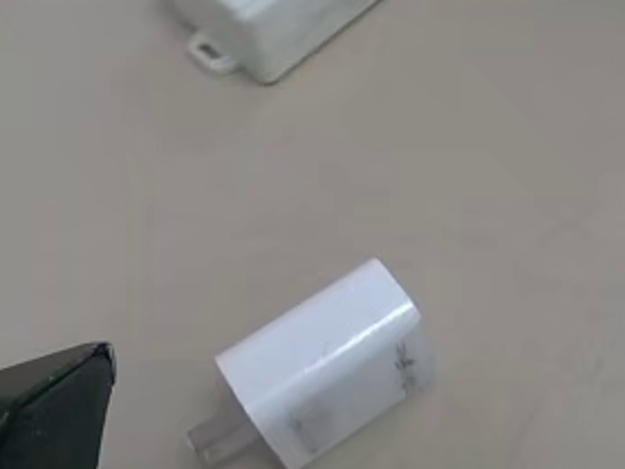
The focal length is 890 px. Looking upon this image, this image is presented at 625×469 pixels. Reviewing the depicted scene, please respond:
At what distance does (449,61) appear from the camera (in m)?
0.288

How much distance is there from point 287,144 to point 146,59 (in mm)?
74

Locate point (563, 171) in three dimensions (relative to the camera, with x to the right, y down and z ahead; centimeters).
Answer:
(7.1, -1.8, 25.4)

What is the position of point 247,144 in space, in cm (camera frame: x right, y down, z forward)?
(-2.1, -2.9, 29.1)

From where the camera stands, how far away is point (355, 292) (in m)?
0.209

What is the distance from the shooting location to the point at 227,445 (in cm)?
22.9

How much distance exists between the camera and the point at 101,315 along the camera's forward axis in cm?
26.8

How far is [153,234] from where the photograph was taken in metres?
0.281

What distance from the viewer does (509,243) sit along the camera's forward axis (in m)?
0.245

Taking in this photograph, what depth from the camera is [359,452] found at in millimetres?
221

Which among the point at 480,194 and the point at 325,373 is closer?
the point at 325,373

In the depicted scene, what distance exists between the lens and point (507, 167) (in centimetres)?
26.0

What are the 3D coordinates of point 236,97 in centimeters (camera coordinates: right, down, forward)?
(-2.6, -4.6, 30.4)

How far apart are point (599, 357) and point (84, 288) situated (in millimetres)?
154

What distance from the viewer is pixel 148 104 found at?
314 mm

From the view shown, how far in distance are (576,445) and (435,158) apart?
99 millimetres

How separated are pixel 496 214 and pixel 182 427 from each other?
10.6 cm

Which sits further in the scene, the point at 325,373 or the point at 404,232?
the point at 404,232

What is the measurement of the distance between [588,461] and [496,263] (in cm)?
6.1
